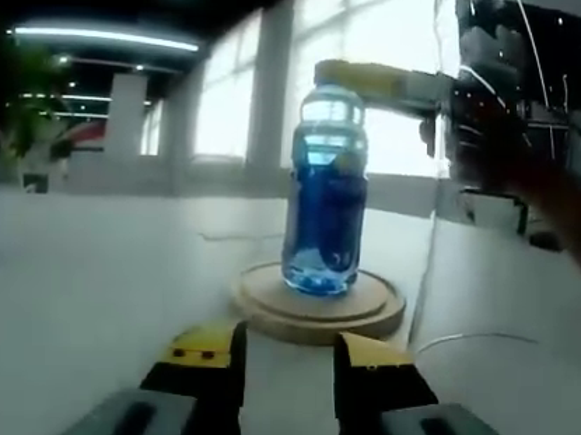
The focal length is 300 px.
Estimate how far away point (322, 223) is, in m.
0.248
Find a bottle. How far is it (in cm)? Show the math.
Location: (328, 190)
Edge pixels: (291, 187), (366, 194)
Size in the image = √((366 - 291)² + (194 - 187)²) = 75 px
Physical size ≈ 6.5 cm
Depth = focal length × physical size / size in the image = 300 × 6.5 / 75 = 26.0 cm
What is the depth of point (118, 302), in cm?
22.0
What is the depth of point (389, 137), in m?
1.638
